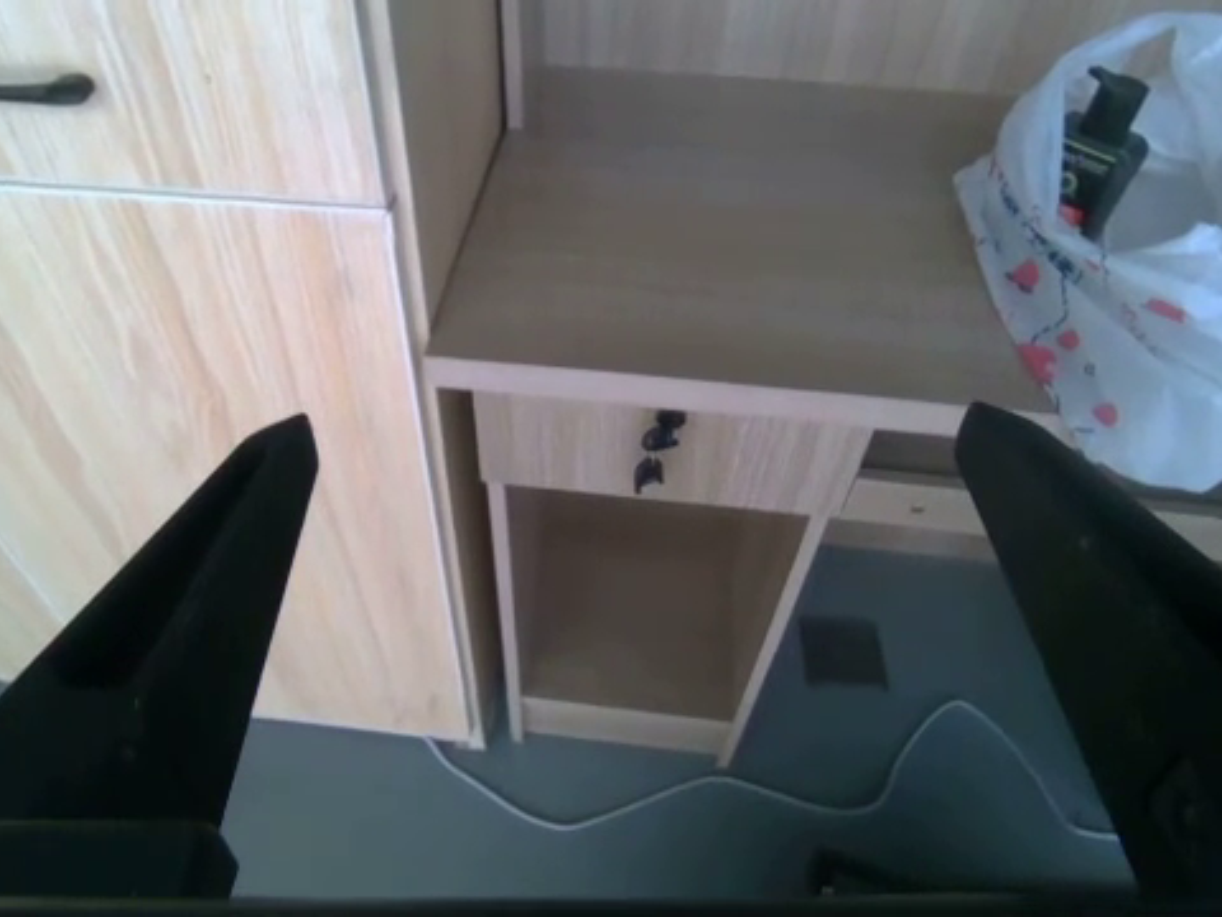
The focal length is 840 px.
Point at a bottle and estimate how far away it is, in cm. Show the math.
Position in the image: (1106, 151)
Edges: (1064, 133), (1137, 170)
Size in pixels = sqrt((1137 - 1064)^2 + (170 - 133)^2) = 82 px
Real size ≈ 5.8 cm
Distance from the camera = focal length * real size / size in pixels = 840 * 5.8 / 82 = 59.4 cm
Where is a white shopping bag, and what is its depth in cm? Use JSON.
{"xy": [1185, 327], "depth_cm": 47.5}
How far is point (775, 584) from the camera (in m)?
0.811
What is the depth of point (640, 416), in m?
0.592
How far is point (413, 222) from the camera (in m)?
0.512
